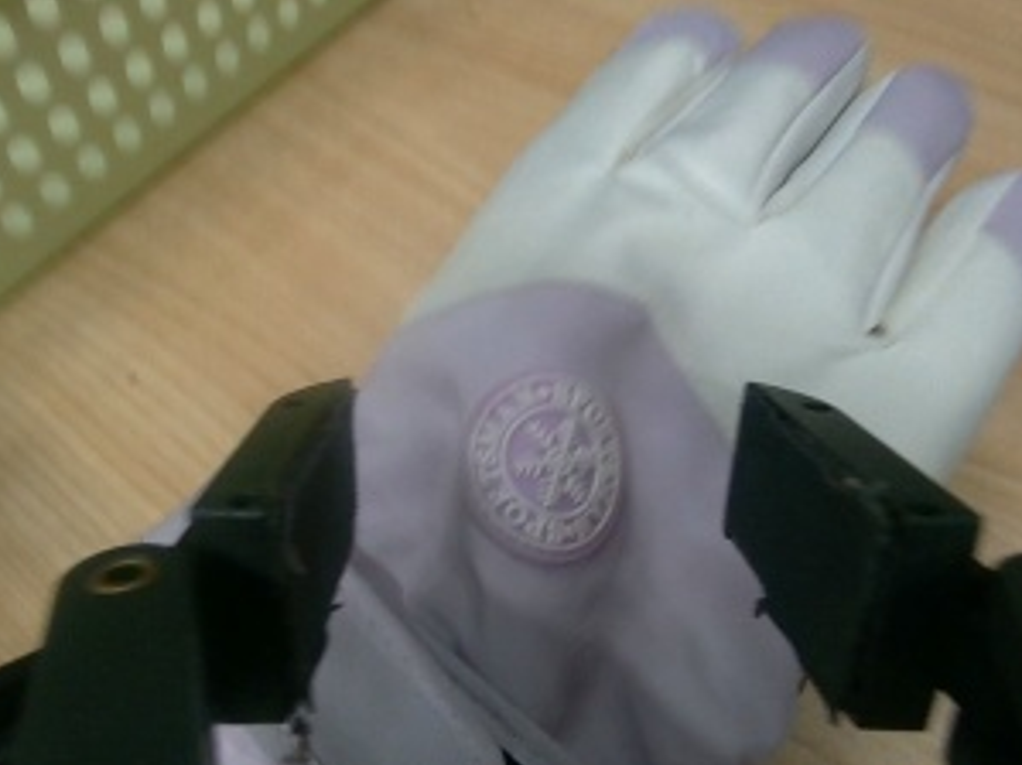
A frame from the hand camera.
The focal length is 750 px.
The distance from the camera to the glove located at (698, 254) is 14 centimeters.
